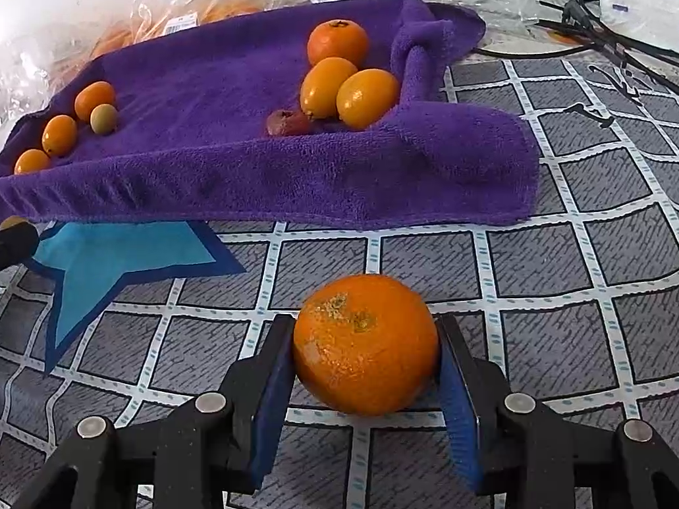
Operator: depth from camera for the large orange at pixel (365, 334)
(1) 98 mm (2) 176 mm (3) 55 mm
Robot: (1) 98 mm
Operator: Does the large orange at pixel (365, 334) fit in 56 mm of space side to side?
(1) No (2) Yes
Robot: (2) Yes
